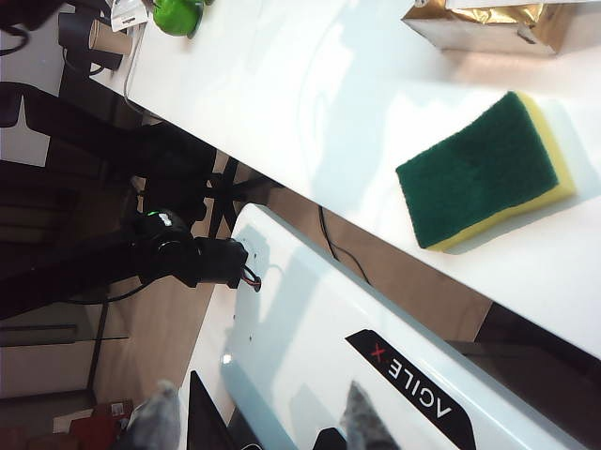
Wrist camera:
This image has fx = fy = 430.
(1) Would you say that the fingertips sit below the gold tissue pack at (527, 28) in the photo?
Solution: Yes.
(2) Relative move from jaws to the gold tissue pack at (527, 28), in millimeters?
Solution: Right by 134 millimeters, up by 48 millimeters, forward by 215 millimeters.
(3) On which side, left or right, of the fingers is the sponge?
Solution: Right.
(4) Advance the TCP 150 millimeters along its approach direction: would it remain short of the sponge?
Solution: Yes.
